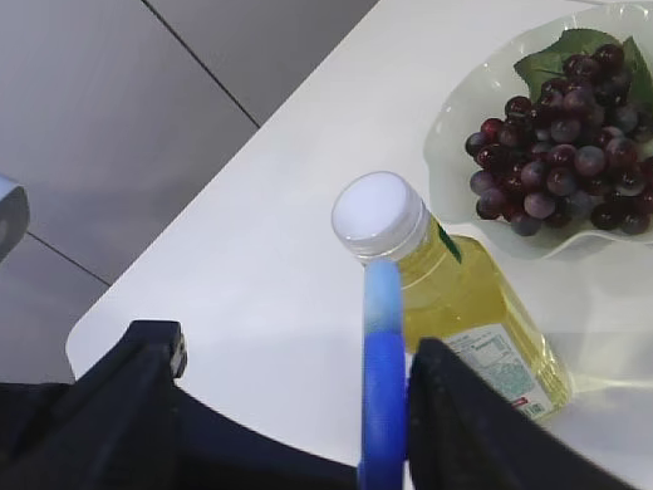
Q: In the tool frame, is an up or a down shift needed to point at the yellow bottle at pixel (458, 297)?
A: Down.
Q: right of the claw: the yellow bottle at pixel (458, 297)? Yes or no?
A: Yes.
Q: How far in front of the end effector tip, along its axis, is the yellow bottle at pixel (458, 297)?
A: Approximately 0.156 metres.
